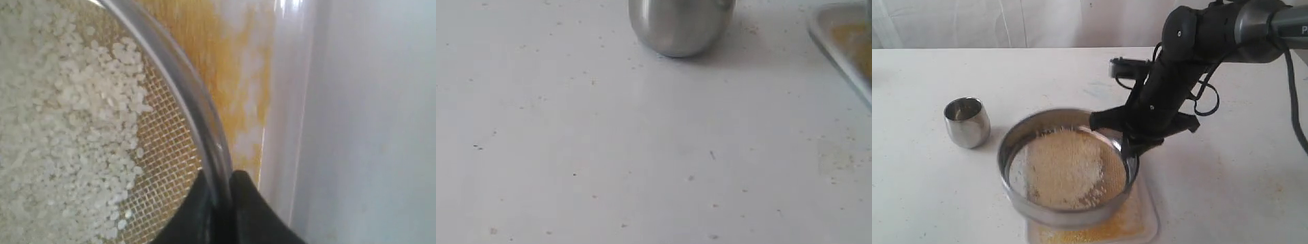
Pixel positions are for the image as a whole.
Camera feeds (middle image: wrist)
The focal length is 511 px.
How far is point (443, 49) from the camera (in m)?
0.383
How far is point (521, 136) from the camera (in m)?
0.326
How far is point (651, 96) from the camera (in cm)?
35.6
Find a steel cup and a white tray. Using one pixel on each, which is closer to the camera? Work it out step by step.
Steel cup: pixel (681, 3), depth ~ 34.7 cm
White tray: pixel (856, 48), depth ~ 38.3 cm
Depths: 34.7 < 38.3
Closer: steel cup
